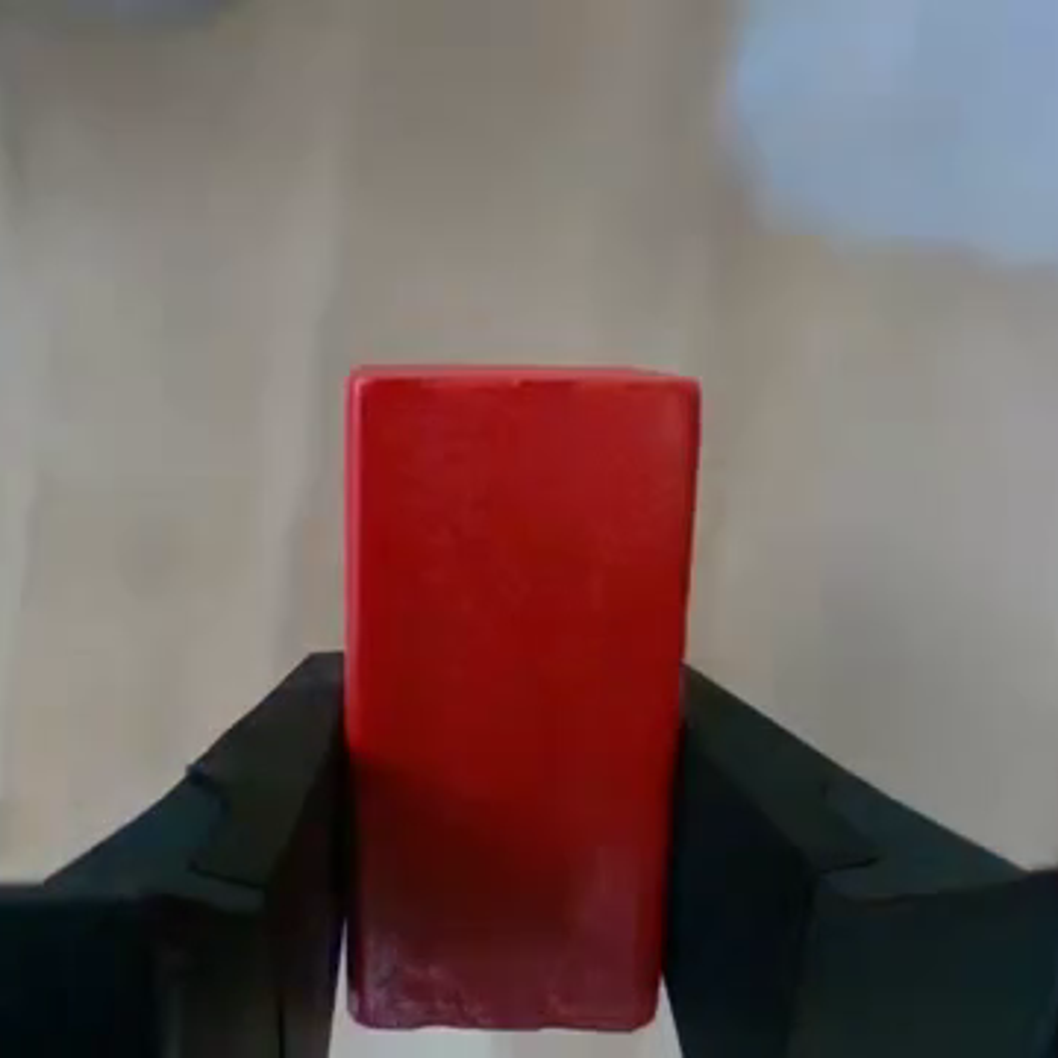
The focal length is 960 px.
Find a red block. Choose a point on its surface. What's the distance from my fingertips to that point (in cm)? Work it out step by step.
Where the fingertips would meet: at (492, 704), depth ≈ 11.0 cm
Red block: at (524, 468), depth ≈ 8.1 cm
Forward = object depth - fingertip depth = 8.1 - 11.0 = -2.9 cm
Right of the fingertips ≈ 0.0 cm
Down from the fingertips ≈ -2.5 cm
Straight-line distance = sqrt(forward^2 + right^2 + down^2) = sqrt((-2.9)^2 + 0.0^2 + (-2.5)^2) = 3.8 cm
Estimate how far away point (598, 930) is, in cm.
8.6
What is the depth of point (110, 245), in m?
0.161
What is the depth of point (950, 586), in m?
0.163
